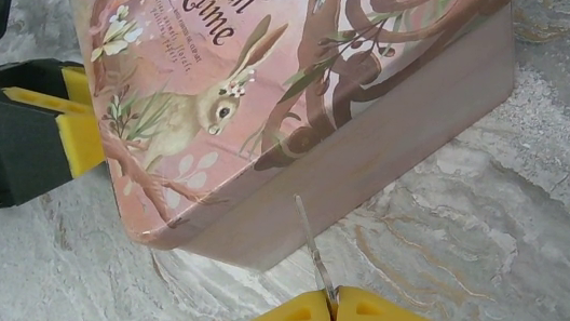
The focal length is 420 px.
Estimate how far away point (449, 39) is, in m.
0.151
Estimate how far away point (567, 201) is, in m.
0.182
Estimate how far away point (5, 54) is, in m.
0.454
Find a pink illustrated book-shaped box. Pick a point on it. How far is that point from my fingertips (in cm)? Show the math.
Where the fingertips would meet: at (332, 312), depth ≈ 9.3 cm
Pink illustrated book-shaped box: at (284, 44), depth ≈ 16.7 cm
Forward = object depth − fingertip depth = 16.7 − 9.3 = 7.4 cm
Right of the fingertips ≈ -1.8 cm
Down from the fingertips ≈ -7.8 cm
Distance = √(forward² + right² + down²) = √(7.4² + (-1.8)² + (-7.8)²) = 10.9 cm
